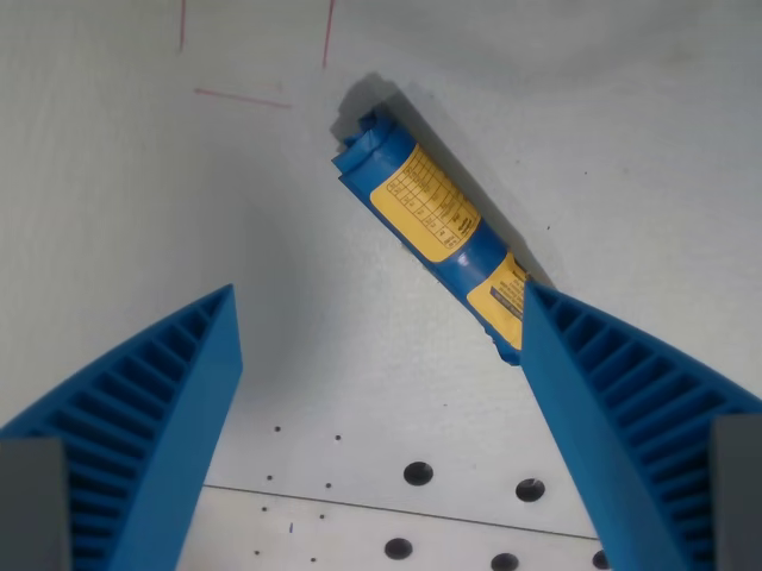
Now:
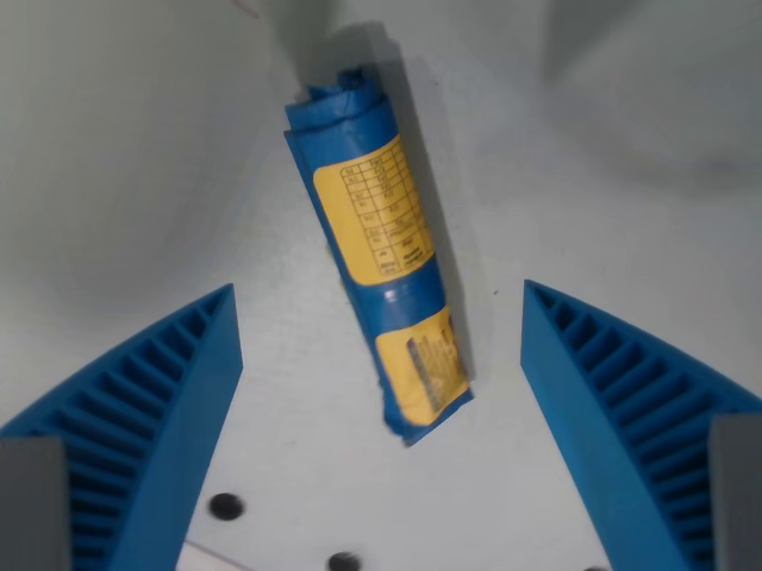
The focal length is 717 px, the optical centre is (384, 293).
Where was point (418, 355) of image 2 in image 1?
[503, 297]
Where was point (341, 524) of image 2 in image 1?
[511, 457]
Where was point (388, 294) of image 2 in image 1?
[460, 261]
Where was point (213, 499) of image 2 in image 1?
[407, 470]
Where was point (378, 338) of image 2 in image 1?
[467, 297]
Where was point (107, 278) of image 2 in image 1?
[265, 332]
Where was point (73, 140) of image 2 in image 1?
[206, 246]
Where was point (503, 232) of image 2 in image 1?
[531, 179]
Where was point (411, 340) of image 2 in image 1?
[492, 288]
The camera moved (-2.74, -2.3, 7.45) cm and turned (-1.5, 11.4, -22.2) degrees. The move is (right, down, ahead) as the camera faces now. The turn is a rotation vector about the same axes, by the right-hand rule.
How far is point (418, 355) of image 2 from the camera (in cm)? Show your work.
Same point in image 1: (503, 297)
Lens distortion: small
Without the rotation = (503, 297) rotated by (1.5, -11.4, 22.2) degrees = (356, 296)
Parallax in x = 356 - 418 = -62 px
Pixels from centre = 356 - 384 = -28 px
Depth = (focal length * move right - pixels from centre * move ahead) / parallax = (717 * (-2.74) - (-28) * 7.45) / (-62) = (-1964.58 - (-208.6)) / (-62) = -1755.98 / (-62) = 28.3 cm
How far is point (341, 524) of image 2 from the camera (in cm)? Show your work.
Same point in image 1: (511, 457)
Lens distortion: small
Without the rotation = (511, 457) rotated by (1.5, -11.4, 22.2) degrees = (304, 445)
Parallax in y = 445 - 524 = -79 px
Pixels from centre = 445 - 293 = 152 px
Depth = (focal length * move down - pixels from centre * move ahead) / parallax = (717 * (-2.3) - 152 * 7.45) / (-79) = (-1649.1 - 1132.4) / (-79) = -2781.5 / (-79) = 35.2 cm
